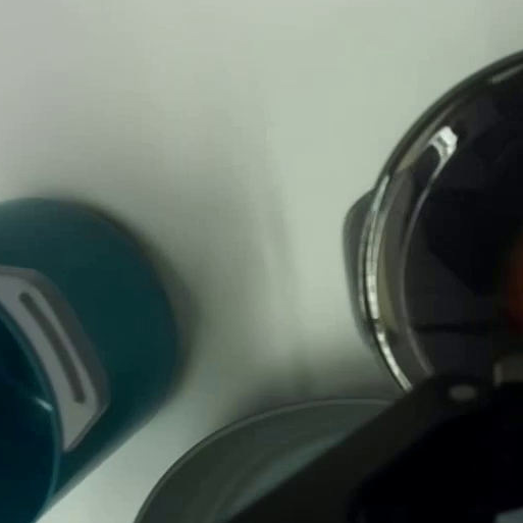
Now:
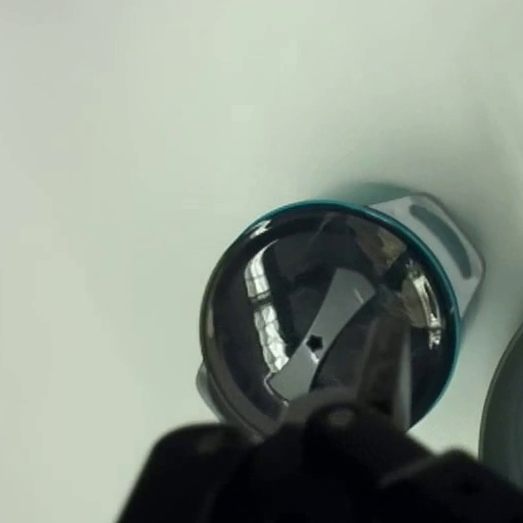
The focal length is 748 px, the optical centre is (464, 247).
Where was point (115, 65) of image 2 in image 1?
out of view
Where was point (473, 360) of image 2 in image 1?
[162, 438]
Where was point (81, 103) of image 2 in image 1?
out of view
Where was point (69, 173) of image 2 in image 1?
out of view
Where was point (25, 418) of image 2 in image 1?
out of view
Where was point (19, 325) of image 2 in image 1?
out of view
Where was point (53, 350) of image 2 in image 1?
out of view
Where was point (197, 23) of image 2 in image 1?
out of view
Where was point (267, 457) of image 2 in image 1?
on the gripper
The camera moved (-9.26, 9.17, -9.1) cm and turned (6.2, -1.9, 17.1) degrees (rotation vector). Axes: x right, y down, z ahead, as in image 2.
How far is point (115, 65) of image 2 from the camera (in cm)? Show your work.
Same point in image 1: out of view, so can't triangulate
Depth: about 41.0 cm
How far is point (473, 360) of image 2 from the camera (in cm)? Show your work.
Same point in image 1: (162, 438)
Lens distortion: small
Without the rotation = (162, 438) rotated by (-6.2, 1.9, -17.1) degrees = (262, 604)
Shift in y = 604 - 360 = 244 px
Pixels from centre = 604 - 247 = 357 px
Depth = (focal length * move down - pixels from centre * move ahead) / shift = (748 * 9.17 - 357 * (-9.1)) / 244 = (6859.16 - (-3248.7)) / 244 = 10107.86 / 244 = 41.4 cm
